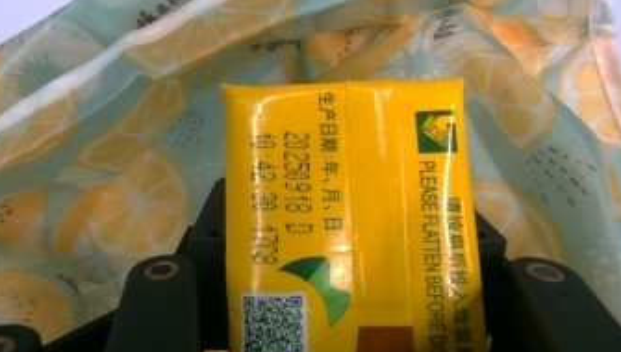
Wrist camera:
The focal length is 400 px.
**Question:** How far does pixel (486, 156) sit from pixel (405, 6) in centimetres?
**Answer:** I get 5.5 cm.

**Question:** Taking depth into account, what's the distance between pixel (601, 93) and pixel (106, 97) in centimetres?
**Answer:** Around 16.5 cm, point to point.

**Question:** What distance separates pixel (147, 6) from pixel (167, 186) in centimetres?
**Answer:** Estimated: 7.5 cm.

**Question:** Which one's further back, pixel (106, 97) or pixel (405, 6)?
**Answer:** Pixel (405, 6) is the farther one.

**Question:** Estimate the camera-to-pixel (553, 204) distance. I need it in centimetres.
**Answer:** Estimated at 10.8 cm.

